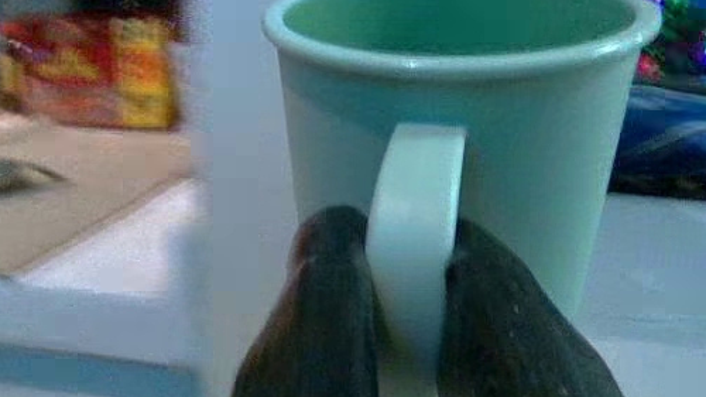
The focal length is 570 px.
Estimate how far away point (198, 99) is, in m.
0.289
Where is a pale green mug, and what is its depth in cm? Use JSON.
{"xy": [448, 95], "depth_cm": 9.3}
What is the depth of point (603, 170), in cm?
12.1
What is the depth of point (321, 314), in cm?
6.7
